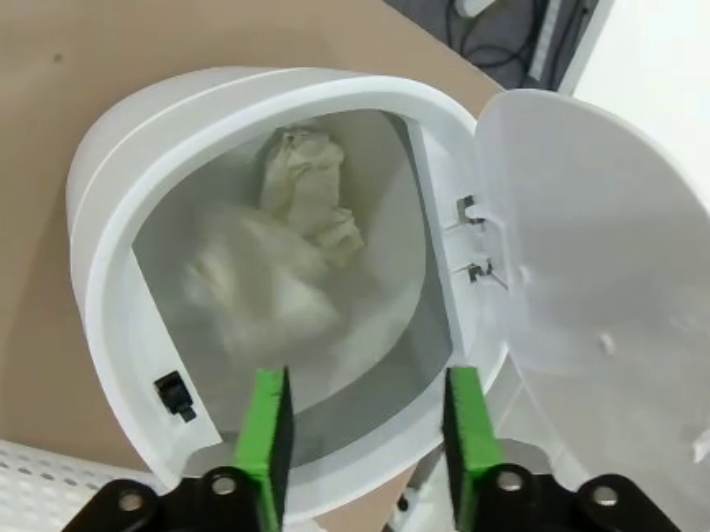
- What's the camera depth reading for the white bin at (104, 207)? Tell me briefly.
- It's 5.4 inches away.
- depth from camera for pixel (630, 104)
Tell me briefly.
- 16.3 inches from the camera.
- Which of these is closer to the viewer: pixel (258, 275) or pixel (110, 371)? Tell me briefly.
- Pixel (110, 371).
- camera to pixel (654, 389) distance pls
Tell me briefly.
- The depth is 4.5 inches.
